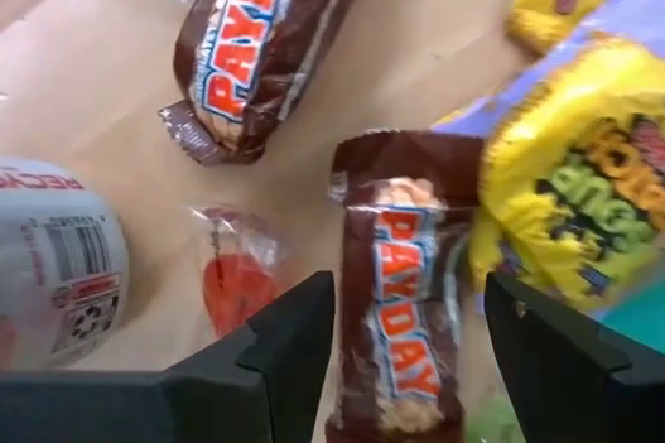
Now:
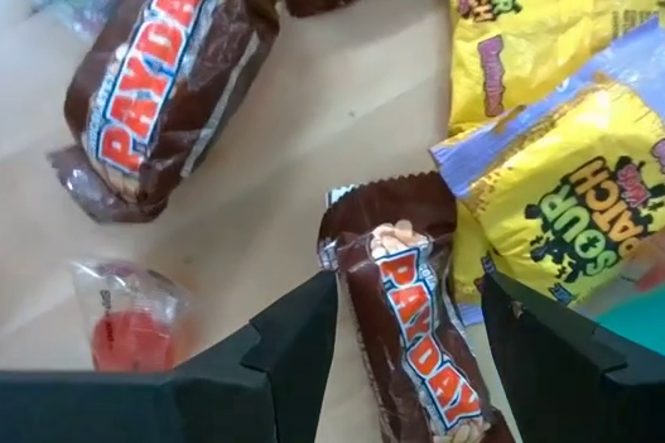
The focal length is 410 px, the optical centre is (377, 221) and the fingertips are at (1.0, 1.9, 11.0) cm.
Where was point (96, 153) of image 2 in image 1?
[202, 102]
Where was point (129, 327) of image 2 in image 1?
[236, 267]
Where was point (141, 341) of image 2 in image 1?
[248, 280]
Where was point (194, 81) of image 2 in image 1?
[290, 23]
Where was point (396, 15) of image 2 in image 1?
out of view
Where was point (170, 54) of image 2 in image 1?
out of view
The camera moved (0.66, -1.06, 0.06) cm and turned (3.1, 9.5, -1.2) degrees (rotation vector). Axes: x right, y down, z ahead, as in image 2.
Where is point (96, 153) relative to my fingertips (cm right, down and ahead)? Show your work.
Match in image 1: (202, 102)
Lens distortion: small
With the camera's turn undone = (202, 102) rotated by (-3.1, -9.5, 1.2) degrees = (121, 112)
Disparity in y = 112 − 153 = -41 px
Pixels from centre = 112 − 221 = -109 px
Depth = (focal length × move down − pixels from centre × move ahead) / disparity = (410 × (-1.06) − (-109) × 0.06) / (-41) = (-434.6 − (-6.54)) / (-41) = -428.06 / (-41) = 10.4 cm
Right of the camera = (x − centre x) × depth / focal length = (96 − 377) × 10.4 / 410 = -7.1 cm
Down from the camera = (y − centre y) × depth / focal length = (153 − 221) × 10.4 / 410 = -1.7 cm
From the fingertips = (right, down, depth) − fingertips = (-7.1, -1.7, 10.4) − (1.0, 1.9, 11.0) = (-8.1, -3.6, -0.6) cm
Would closing now pinch that exact spot? no
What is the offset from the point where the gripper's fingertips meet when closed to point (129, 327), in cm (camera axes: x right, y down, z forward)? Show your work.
Match in image 1: (236, 267)
Lens distortion: small
With the camera's turn undone = (236, 267) rotated by (-3.1, -9.5, 1.2) degrees = (152, 290)
Disparity in y = 290 − 327 = -37 px
Pixels from centre = 290 − 221 = 69 px
Depth = (focal length × move down − pixels from centre × move ahead) / disparity = (410 × (-1.06) − 69 × 0.06) / (-37) = (-434.6 − 4.14) / (-37) = -438.74 / (-37) = 11.9 cm
Right of the camera = (x − centre x) × depth / focal length = (129 − 377) × 11.9 / 410 = -7.2 cm
Down from the camera = (y − centre y) × depth / focal length = (327 − 221) × 11.9 / 410 = 3.1 cm
From the fingertips = (right, down, depth) − fingertips = (-7.2, 3.1, 11.9) − (1.0, 1.9, 11.0) = (-8.2, 1.2, 0.9) cm
Would closing now pinch that exact spot? no
